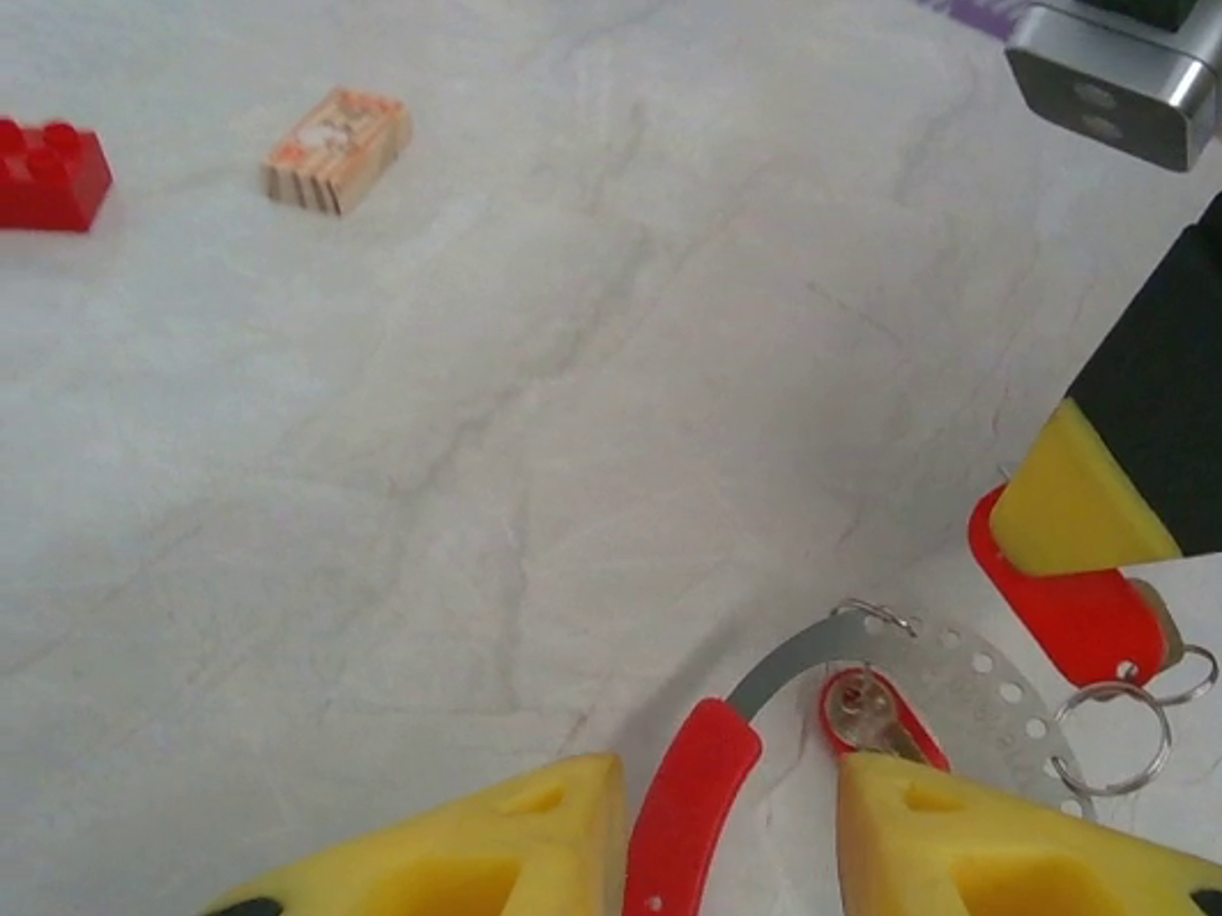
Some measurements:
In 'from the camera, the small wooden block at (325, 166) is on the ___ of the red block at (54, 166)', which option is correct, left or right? right
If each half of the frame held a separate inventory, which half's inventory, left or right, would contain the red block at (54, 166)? left
